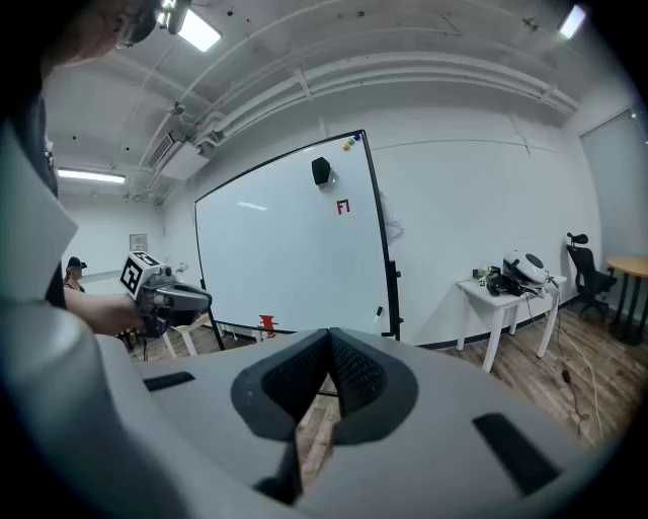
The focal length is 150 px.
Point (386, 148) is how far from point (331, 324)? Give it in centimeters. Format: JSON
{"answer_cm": 166}

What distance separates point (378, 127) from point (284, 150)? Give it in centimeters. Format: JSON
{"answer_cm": 113}

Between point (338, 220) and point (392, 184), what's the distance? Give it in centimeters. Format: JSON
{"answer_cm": 107}

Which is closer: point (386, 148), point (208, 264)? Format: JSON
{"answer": "point (208, 264)"}

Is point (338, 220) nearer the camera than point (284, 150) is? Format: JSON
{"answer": true}

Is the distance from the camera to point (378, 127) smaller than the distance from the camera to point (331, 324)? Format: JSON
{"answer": false}

